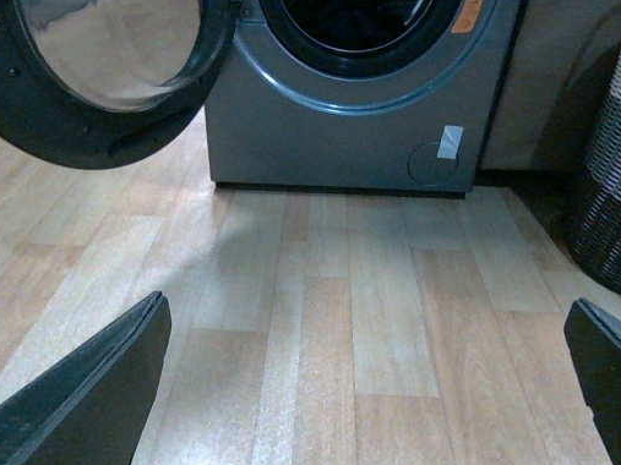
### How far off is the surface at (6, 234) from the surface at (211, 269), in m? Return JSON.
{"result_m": 0.437}

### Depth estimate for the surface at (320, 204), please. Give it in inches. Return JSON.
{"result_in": 44.4}

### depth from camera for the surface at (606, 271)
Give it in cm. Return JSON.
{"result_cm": 93.2}

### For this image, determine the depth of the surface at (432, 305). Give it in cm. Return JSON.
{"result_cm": 87.6}

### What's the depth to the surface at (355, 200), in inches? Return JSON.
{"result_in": 45.2}

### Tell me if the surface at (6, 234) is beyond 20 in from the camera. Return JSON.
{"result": true}

